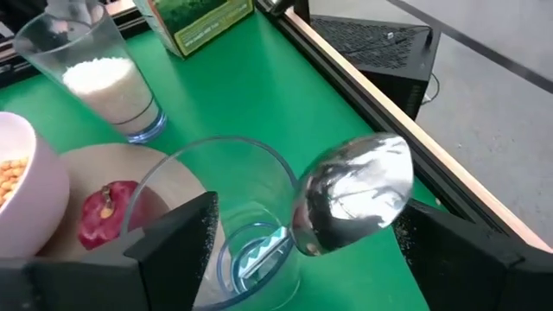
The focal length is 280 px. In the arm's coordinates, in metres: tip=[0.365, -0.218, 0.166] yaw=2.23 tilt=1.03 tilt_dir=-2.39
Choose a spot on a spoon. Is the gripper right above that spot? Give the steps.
Spoon: at (350, 194)
Spot straight below the gripper: (319, 297)
Error right in the image ≈ 0.015 m
Error up in the image ≈ -0.005 m (measured in the arm's xy plane; from this camera angle, the point appears above the landing spot)
Image right, in the arm's axes = (cos(yaw), sin(yaw)) = (cos(2.23), sin(2.23)) = (-0.612, 0.790)
Image up, in the arm's axes = (-sin(yaw), cos(yaw)) = (-0.790, -0.612)
Move = error right * image right + error up * image up = 0.015 * (-0.612, 0.790) + (-0.005) * (-0.790, -0.612) = (-0.005, 0.015) m
New position = tip + move = (0.365, -0.218) + (-0.005, 0.015) = (0.360, -0.203) m
Distance to move = sqrt((-0.005)^2 + 0.015^2) = 0.016 m
Lined up (within 0.02 m)? 0.016 < 0.02, so yes
